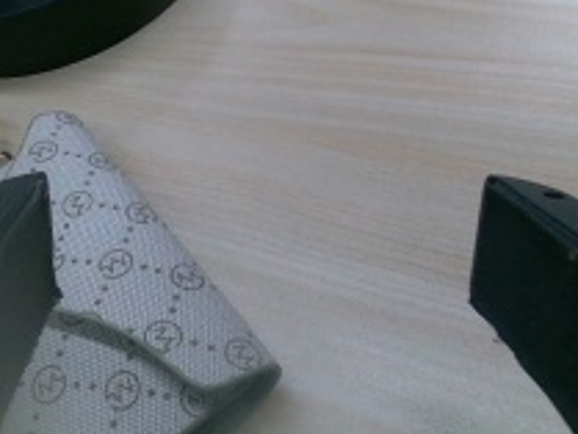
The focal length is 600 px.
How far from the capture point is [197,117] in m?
0.204

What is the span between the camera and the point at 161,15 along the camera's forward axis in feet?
0.768

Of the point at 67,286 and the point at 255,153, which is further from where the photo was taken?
the point at 255,153

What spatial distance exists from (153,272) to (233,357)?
0.096 ft

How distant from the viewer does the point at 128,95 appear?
0.213 meters

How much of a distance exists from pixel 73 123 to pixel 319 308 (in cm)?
9.4

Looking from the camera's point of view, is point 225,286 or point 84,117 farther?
point 84,117

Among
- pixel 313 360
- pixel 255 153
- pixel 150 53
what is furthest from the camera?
pixel 150 53

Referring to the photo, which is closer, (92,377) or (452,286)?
(92,377)

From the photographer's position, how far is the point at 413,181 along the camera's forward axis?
0.182 meters

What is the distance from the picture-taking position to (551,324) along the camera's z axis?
0.086m

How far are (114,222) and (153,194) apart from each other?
1.40 inches

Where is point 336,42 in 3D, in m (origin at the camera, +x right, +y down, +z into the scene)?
(0.016, -0.062, 0.215)

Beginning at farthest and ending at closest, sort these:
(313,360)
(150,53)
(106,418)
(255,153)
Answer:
1. (150,53)
2. (255,153)
3. (313,360)
4. (106,418)

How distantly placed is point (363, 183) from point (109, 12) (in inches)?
4.60

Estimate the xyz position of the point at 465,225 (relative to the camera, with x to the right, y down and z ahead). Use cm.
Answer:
(4.8, 0.2, 17.3)

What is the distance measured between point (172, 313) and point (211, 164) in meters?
0.067

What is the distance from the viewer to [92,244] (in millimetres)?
150

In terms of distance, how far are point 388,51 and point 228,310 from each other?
114 mm

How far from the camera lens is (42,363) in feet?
0.458

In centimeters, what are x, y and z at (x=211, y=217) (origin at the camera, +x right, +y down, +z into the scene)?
(-2.4, 0.0, 18.2)

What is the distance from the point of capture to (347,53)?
21.2 centimetres

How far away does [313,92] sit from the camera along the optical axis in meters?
0.204
